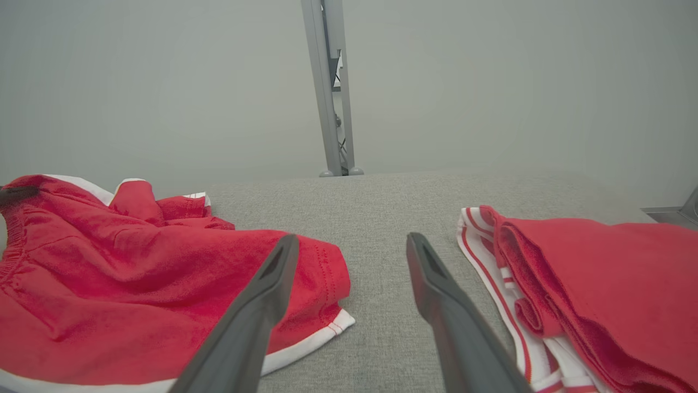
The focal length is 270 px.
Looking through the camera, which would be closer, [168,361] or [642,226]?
[168,361]

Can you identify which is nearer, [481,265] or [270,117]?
[481,265]

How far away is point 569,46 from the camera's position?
50.4 centimetres

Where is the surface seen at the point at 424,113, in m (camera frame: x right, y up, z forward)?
(0.167, 0.230, 0.592)

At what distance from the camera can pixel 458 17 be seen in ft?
1.601

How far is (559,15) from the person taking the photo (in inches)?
18.74

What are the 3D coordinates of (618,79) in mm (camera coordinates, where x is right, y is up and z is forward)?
(561, 289, 532)

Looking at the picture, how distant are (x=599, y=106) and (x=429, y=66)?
0.389m

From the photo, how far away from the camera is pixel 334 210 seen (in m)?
0.293

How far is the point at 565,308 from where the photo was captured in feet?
0.467

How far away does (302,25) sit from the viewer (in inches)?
19.83

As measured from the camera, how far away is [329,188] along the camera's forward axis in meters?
0.344

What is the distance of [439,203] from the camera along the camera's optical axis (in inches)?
11.45

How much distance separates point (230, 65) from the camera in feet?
1.780

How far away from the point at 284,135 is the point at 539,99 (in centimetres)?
56.5

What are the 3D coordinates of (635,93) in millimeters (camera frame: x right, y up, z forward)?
(615, 268, 545)

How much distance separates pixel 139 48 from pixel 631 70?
3.284ft

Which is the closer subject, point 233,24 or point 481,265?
point 481,265

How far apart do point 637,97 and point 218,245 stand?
2.797 feet

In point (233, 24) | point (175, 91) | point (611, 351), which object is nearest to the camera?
point (611, 351)

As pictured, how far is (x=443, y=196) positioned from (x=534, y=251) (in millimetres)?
144

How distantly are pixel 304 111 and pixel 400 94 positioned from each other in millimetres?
211

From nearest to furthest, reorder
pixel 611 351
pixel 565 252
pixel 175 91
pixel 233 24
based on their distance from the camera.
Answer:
pixel 611 351, pixel 565 252, pixel 233 24, pixel 175 91
